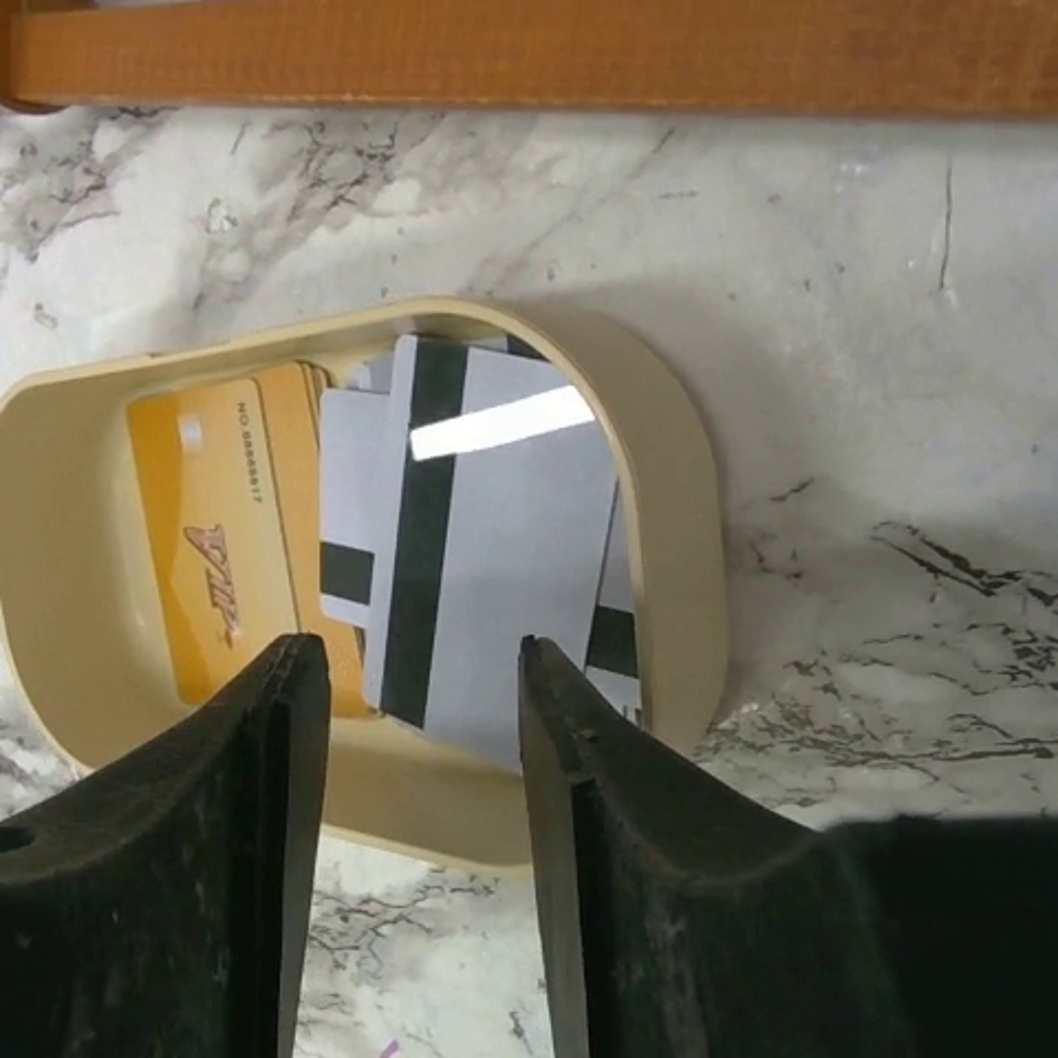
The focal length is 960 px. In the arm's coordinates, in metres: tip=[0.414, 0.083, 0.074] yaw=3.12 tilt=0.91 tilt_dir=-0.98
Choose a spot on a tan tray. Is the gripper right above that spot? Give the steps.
Tan tray: pixel (424, 803)
Going straight down, the gripper lands at: (572, 597)
Gap right in the picture ≈ -0.026 m
Gap up in the picture ≈ -0.045 m
Picture right, in the arm's axes = (cos(yaw), sin(yaw)) = (cos(3.12), sin(3.12)) = (-1.000, 0.022)
Picture up, in the arm's axes = (-sin(yaw), cos(yaw)) = (-0.022, -1.000)
Move = gap right × picture right + gap up × picture up = -0.026 × (-1.000, 0.022) + (-0.045) × (-0.022, -1.000) = (0.027, 0.044) m
Target = tip + move = (0.414, 0.083) + (0.027, 0.044) = (0.441, 0.127) m
Distance to move = √(0.027² + 0.044²) = 0.052 m
Lined up (within 0.02 m)? 0.052 ≥ 0.02, so no
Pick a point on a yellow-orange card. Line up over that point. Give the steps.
Yellow-orange card: pixel (197, 428)
Going straight down, the gripper lands at: (572, 597)
Gap right in the picture ≈ -0.109 m
Gap up in the picture ≈ 0.030 m
Picture right, in the arm's axes = (cos(yaw), sin(yaw)) = (cos(3.12), sin(3.12)) = (-1.000, 0.022)
Picture up, in the arm's axes = (-sin(yaw), cos(yaw)) = (-0.022, -1.000)
Move = gap right × picture right + gap up × picture up = -0.109 × (-1.000, 0.022) + 0.030 × (-0.022, -1.000) = (0.108, -0.032) m
Target = tip + move = (0.414, 0.083) + (0.108, -0.032) = (0.522, 0.051) m
Distance to move = √(0.108² + (-0.032)²) = 0.113 m
Lined up already (within 0.02 m)? 0.113 ≥ 0.02, so no
